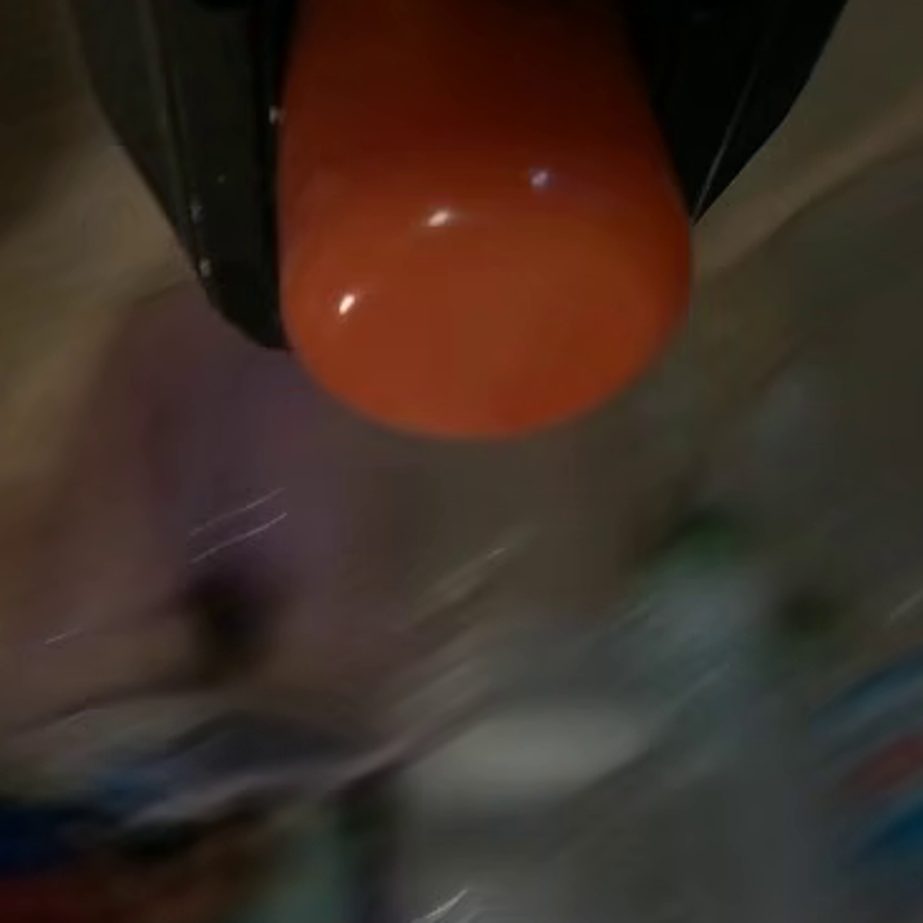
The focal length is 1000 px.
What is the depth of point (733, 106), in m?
0.07
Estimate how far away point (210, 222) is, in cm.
7.6
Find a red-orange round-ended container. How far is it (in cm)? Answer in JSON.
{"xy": [486, 227], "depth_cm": 6.1}
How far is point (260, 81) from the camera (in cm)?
6.9
